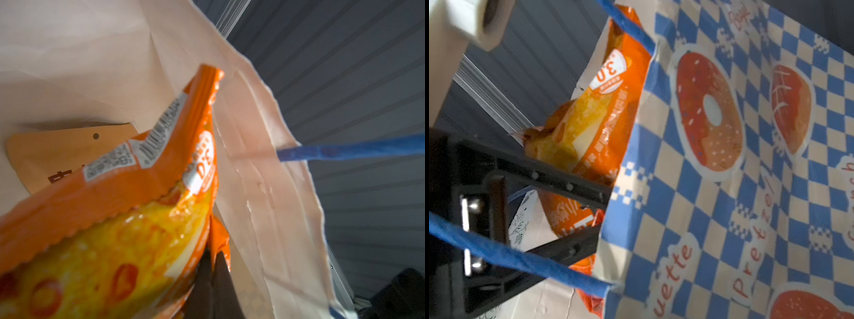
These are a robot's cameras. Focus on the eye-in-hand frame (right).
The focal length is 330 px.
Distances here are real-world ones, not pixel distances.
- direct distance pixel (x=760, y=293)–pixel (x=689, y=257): 2 inches.
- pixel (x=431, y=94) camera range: 5 inches.
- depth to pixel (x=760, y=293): 5 inches.
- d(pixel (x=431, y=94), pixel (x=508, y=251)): 3 inches.
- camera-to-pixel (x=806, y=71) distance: 8 inches.
